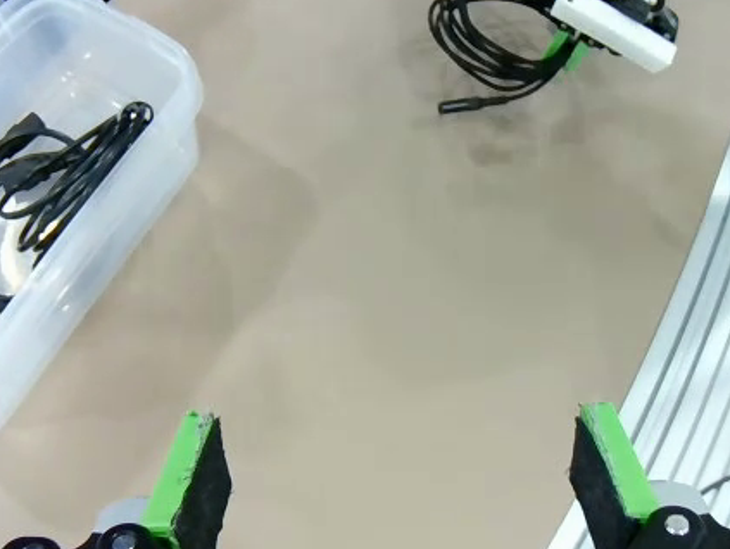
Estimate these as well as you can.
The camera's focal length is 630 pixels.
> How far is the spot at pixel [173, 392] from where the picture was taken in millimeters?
440
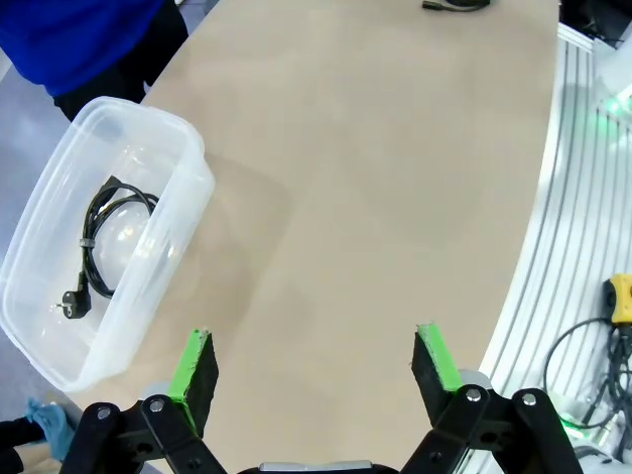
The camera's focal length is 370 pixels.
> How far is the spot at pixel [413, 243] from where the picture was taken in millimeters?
418
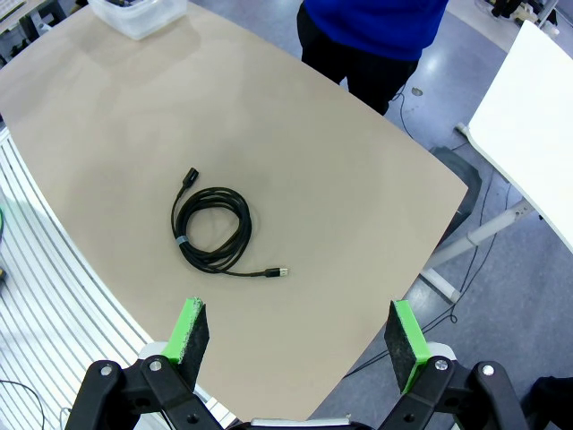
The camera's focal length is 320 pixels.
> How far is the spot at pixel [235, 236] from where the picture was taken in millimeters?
505
